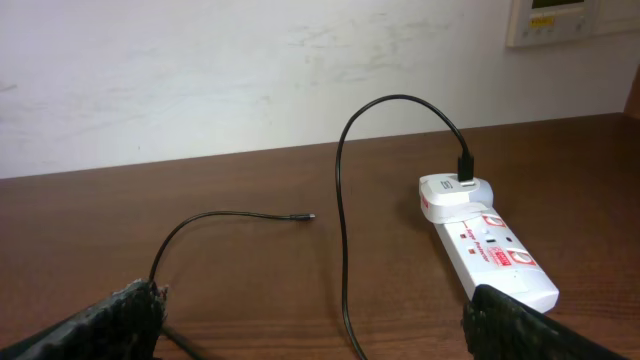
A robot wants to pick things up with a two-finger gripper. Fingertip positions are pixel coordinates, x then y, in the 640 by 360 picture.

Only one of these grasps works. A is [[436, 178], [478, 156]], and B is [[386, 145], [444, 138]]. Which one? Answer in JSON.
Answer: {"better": "A", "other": "finger_hits_object"}

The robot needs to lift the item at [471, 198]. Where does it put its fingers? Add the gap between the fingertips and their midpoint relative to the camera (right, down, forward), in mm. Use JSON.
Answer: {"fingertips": [[417, 181], [491, 170]], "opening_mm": 81, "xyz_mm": [145, -3, 341]}

